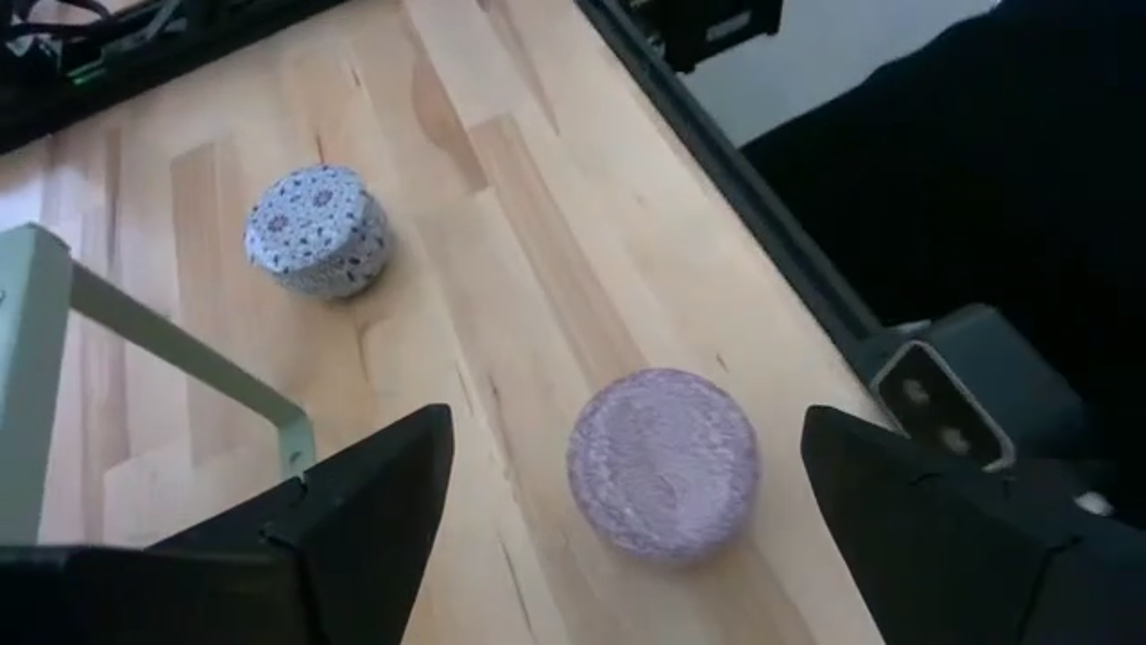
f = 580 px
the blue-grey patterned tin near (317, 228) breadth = 2.6 inches.
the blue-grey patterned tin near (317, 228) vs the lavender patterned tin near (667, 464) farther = The blue-grey patterned tin.
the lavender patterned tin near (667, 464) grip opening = 2.4 inches.
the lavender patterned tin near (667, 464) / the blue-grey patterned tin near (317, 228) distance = 7.2 inches.
